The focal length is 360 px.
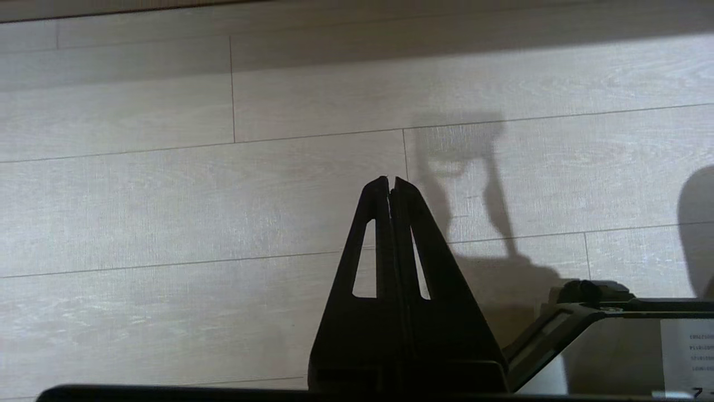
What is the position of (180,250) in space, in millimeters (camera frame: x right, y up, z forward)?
(-299, -80, 603)

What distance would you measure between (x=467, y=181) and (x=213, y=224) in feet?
1.42

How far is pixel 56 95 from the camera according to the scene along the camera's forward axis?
0.63 metres

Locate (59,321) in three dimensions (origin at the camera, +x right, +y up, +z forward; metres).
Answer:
(-0.501, -0.199, 0.598)

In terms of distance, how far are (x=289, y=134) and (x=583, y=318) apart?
0.49m

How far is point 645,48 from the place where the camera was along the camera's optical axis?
2.003ft

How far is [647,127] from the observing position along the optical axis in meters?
0.60

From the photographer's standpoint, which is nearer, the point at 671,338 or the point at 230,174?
the point at 671,338

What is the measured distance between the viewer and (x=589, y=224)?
59.4 cm

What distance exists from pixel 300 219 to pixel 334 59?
28.0 cm

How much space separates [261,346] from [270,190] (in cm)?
25.7

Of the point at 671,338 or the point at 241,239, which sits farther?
the point at 241,239

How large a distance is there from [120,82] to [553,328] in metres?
0.75

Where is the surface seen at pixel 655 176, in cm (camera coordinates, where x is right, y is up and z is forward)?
(49.3, 4.4, 59.6)

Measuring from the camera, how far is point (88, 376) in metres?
0.59

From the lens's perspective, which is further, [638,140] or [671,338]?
[638,140]

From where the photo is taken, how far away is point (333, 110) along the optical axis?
2.024 feet

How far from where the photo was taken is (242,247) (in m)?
0.60

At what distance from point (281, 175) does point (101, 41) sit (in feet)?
1.32

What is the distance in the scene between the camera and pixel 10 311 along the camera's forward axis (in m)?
0.60

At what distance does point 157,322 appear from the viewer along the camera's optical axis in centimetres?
59.4
